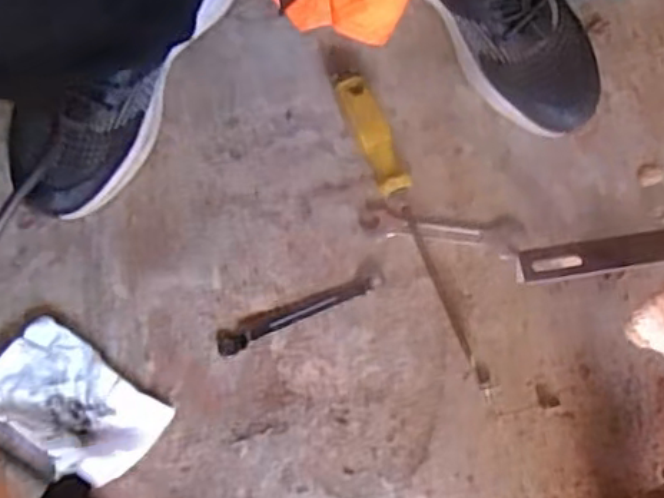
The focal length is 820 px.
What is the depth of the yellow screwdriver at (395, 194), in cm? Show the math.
Edges: (342, 74), (491, 385)
Actual size across the line of sight ≈ 30.5 cm
Size in the image = sqrt((491 - 342)^2 + (385 - 74)^2) = 345 px
Distance from the camera = focal length * actual size / size in the image = 820 * 30.5 / 345 = 72.5 cm
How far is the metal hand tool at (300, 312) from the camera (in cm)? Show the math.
Edges: (216, 347), (370, 276)
Actual size across the line of sight ≈ 14.6 cm
Size in the image = sqrt((370 - 216)^2 + (347 - 276)^2) = 170 px
Distance from the camera = focal length * actual size / size in the image = 820 * 14.6 / 170 = 70.4 cm
